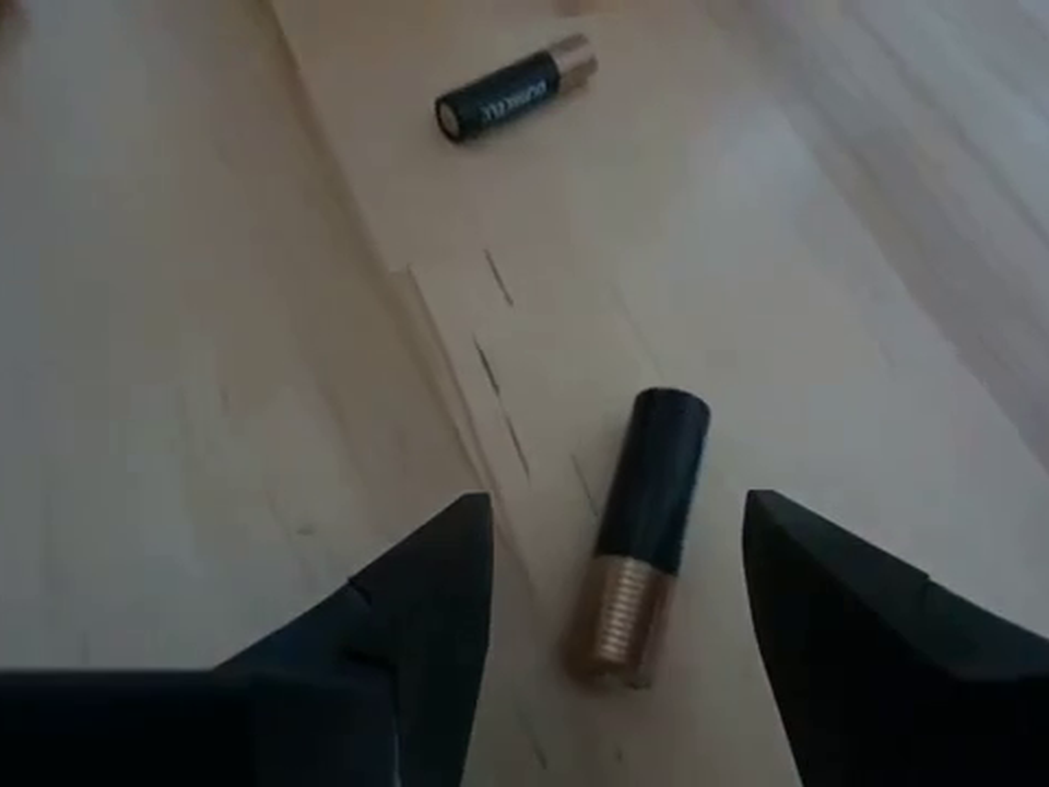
- width of the black-and-copper battery at (x=512, y=90): 12 mm.
- depth reading for the black-and-copper battery at (x=512, y=90): 163 mm.
